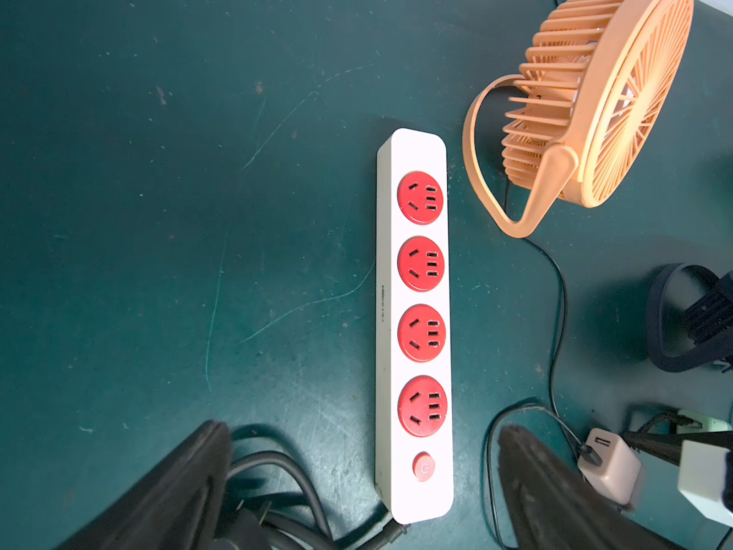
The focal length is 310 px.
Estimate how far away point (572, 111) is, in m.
0.184
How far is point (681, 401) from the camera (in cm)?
32.5
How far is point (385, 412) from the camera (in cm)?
20.0
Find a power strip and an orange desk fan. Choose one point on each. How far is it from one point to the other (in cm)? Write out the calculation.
Power strip: pixel (413, 358), depth ≈ 20.0 cm
Orange desk fan: pixel (596, 77), depth ≈ 17.2 cm
Offset across the image ≈ 18.3 cm
Depth offset = 20.0 - 17.2 = 2.8 cm
Distance = sqrt(offset across the image^2 + depth offset^2) = sqrt(18.3^2 + 2.8^2) = 18.5 cm
